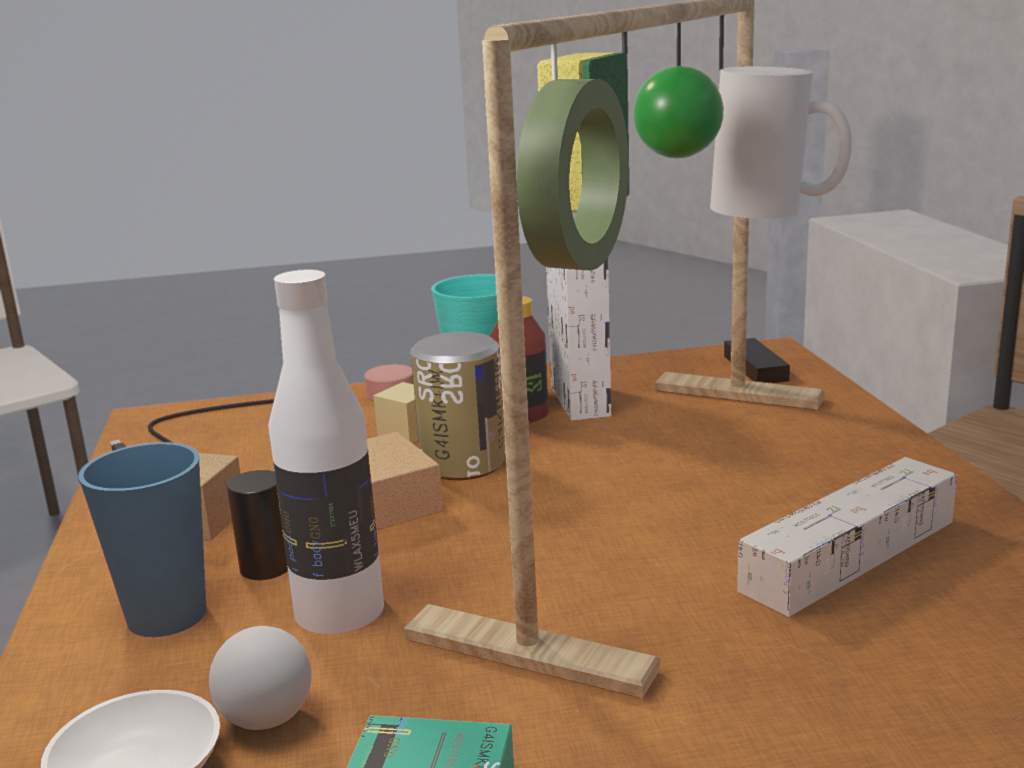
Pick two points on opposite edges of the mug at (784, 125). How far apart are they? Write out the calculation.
True span ≈ 11.7 cm
Opposite edges: (778, 217), (789, 68)
Span in the image = √((789 - 778)² + (217 - 68)²) = 149 px
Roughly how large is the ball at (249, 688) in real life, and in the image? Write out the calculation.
True span ≈ 5.5 cm
Opposite edges: (223, 715), (297, 641)
Span in the image = √((297 - 223)² + (715 - 641)²) = 105 px
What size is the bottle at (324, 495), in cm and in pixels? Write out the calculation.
True span ≈ 23.5 cm
Opposite edges: (300, 270), (339, 632)
Span in the image = √((339 - 300)² + (632 - 270)²) = 364 px
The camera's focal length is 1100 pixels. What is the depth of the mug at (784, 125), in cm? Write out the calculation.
Depth = focal length × true span / span in the image = 1100 × 11.7 / 149 = 86.4 cm
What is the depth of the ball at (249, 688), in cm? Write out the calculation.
Depth = focal length × true span / span in the image = 1100 × 5.5 / 105 = 57.6 cm
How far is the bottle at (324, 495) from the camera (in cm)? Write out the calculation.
Depth = focal length × true span / span in the image = 1100 × 23.5 / 364 = 71.0 cm
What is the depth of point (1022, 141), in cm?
376.0
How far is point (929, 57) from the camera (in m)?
3.952
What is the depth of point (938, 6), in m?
3.877
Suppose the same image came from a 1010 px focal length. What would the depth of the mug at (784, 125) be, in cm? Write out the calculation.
Depth = focal length × true span / span in the image = 1010 × 11.7 / 149 = 79.3 cm
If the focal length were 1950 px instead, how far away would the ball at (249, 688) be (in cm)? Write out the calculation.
Depth = focal length × true span / span in the image = 1950 × 5.5 / 105 = 102.1 cm
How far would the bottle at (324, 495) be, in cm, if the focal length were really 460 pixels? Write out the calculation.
Depth = focal length × true span / span in the image = 460 × 23.5 / 364 = 29.7 cm
